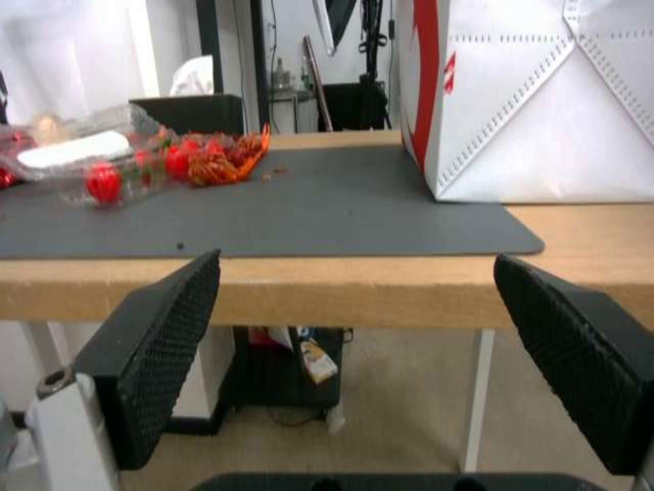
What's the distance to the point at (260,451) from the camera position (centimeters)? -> Maybe 106.9cm.
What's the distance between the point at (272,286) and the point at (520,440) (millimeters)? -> 1143mm or so.
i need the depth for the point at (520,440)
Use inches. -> The camera is 40.4in from the point at (520,440).
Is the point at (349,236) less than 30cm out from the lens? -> Yep.
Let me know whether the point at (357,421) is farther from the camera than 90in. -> Nope.
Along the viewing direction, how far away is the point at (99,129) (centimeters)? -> I'd estimate 45.8cm.
